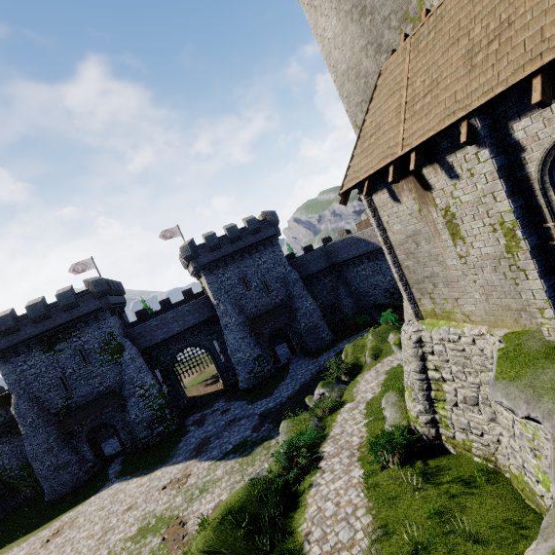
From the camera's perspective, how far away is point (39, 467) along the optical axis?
1134 inches

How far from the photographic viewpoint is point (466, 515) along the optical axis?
8862 mm

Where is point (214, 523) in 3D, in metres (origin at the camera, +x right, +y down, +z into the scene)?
(-2.22, 8.73, 11.53)

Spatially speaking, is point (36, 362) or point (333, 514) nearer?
point (333, 514)

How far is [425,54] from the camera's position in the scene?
8201 millimetres

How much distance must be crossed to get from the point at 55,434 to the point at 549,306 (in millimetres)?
37508

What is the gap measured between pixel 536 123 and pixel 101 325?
115 ft

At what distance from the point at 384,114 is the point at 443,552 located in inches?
491

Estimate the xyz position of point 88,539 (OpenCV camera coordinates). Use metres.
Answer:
(-11.98, 16.60, 20.73)

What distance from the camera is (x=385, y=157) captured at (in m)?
9.40

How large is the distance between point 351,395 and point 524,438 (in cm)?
1156

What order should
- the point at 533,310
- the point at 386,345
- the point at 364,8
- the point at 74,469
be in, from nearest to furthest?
the point at 533,310 → the point at 364,8 → the point at 386,345 → the point at 74,469

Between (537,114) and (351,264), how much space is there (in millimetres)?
33618

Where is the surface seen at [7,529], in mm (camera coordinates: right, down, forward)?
(-22407, 20848, 27244)

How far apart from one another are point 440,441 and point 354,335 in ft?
79.3

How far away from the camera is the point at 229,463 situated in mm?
21775

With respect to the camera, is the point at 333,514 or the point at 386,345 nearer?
the point at 333,514

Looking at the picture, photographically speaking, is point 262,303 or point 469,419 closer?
point 469,419

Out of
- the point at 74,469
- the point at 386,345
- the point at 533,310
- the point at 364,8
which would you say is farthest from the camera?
the point at 74,469

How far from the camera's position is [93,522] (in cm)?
2232

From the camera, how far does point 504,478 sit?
9.44 metres

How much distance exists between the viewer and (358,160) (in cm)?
1092

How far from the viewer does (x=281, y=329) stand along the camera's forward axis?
38200 millimetres
